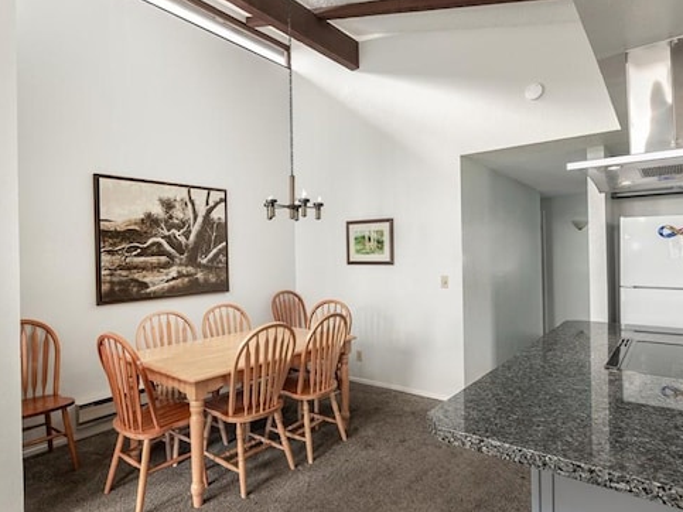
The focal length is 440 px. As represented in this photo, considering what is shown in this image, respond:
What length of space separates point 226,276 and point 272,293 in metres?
0.67

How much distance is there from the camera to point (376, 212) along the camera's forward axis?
4564 millimetres

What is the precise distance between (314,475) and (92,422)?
179 centimetres

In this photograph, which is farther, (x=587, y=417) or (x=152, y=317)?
(x=152, y=317)

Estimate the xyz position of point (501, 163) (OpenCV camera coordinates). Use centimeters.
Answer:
(153, -90, 440)

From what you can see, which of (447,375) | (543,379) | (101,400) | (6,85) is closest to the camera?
(543,379)

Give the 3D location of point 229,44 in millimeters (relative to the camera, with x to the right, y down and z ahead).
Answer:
(-1137, -2136, 4411)

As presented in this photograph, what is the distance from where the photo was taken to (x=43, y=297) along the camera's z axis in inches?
120

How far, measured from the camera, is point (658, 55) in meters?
1.81

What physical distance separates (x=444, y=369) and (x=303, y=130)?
9.72 feet

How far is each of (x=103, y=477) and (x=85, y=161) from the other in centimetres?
223

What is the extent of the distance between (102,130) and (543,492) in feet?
11.9

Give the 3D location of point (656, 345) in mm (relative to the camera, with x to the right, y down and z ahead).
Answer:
(1498, 428, 2227)

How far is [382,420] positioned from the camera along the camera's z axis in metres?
3.65

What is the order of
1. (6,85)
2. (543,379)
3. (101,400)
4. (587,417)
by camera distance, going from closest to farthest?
1. (587,417)
2. (543,379)
3. (6,85)
4. (101,400)

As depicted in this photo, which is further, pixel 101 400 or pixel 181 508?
pixel 101 400

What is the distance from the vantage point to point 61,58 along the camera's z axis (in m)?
3.15

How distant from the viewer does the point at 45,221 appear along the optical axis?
10.1 ft

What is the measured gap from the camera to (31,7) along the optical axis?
9.79ft

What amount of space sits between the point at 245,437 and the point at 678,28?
3.13 meters

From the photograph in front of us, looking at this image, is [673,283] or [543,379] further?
[673,283]

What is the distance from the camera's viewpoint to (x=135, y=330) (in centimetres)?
357

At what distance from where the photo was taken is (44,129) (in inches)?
120
